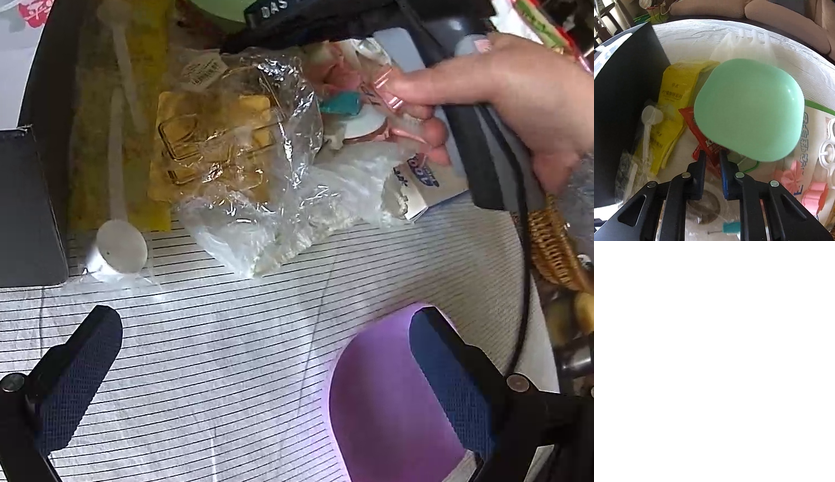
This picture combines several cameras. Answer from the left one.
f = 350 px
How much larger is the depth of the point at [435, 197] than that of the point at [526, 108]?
17 centimeters
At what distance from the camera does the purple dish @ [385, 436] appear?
20 centimeters
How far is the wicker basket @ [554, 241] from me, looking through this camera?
36 centimeters
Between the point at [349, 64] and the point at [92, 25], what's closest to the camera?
the point at [92, 25]
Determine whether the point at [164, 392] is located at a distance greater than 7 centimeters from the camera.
yep
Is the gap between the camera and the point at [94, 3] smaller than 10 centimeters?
nope
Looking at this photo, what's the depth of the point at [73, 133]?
15 centimeters
